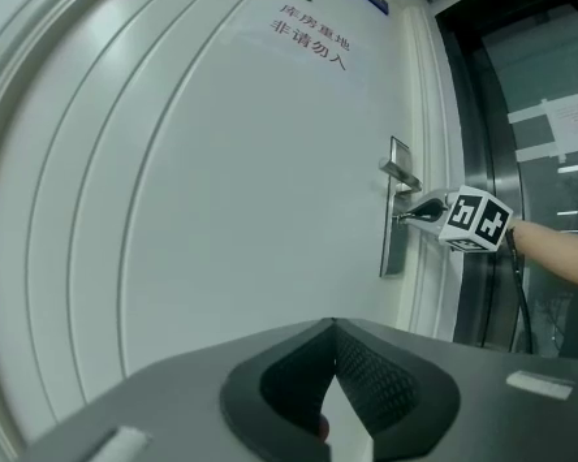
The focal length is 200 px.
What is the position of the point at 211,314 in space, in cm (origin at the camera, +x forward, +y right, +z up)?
(27.2, -11.3, -11.8)

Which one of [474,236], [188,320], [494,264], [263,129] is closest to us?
[474,236]

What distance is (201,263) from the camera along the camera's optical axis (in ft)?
0.888

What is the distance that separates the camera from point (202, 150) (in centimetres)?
27.2

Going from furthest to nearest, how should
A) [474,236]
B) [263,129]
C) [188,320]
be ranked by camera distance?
1. [263,129]
2. [188,320]
3. [474,236]

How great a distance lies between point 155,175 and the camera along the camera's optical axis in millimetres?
251

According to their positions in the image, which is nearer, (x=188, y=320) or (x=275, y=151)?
(x=188, y=320)

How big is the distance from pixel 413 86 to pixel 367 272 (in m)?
0.593

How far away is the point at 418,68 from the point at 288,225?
686mm

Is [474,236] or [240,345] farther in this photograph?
[474,236]

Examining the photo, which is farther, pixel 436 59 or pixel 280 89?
pixel 436 59

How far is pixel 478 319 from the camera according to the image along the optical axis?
401 mm

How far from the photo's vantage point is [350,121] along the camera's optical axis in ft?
1.175

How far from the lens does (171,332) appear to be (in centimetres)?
25.2

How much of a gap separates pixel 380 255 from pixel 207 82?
45.0 centimetres

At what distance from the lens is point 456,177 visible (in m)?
0.451

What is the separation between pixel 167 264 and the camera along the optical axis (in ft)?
0.840

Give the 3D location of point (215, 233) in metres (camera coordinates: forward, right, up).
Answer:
(0.278, -0.104, -0.004)

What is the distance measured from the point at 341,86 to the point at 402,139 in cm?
20.7

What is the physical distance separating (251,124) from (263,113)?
0.029 meters

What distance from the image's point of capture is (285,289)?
1.012 feet

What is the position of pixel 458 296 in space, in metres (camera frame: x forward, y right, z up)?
(0.462, 0.529, -0.222)

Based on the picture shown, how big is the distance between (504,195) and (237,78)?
87.7 cm
